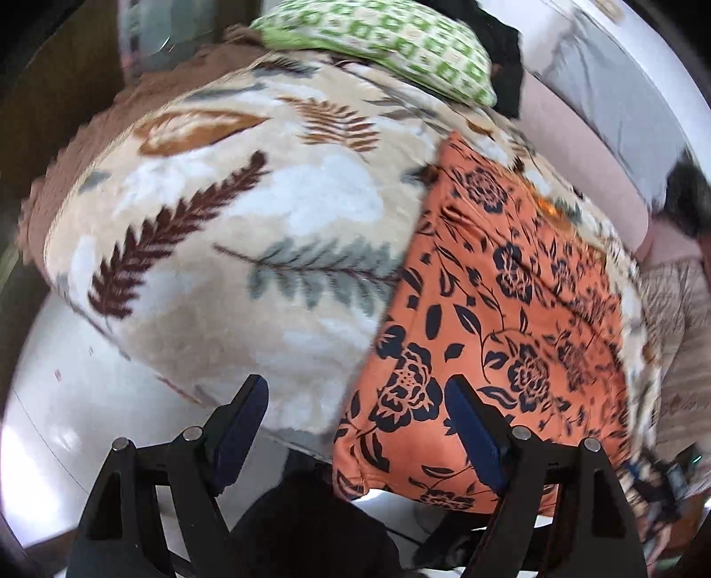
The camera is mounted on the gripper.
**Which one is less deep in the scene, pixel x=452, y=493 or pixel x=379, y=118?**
Pixel x=452, y=493 sits closer.

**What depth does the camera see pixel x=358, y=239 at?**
22.7 cm.

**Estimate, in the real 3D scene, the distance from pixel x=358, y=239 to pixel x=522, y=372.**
Straight line: 19.9 cm.

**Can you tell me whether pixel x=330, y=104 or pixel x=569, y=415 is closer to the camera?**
Pixel x=569, y=415 sits closer.

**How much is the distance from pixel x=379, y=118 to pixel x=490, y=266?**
Around 27.1 cm.

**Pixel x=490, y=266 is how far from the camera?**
Estimated at 26.6 cm.

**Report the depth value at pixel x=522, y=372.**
Looks like 22.2 cm.

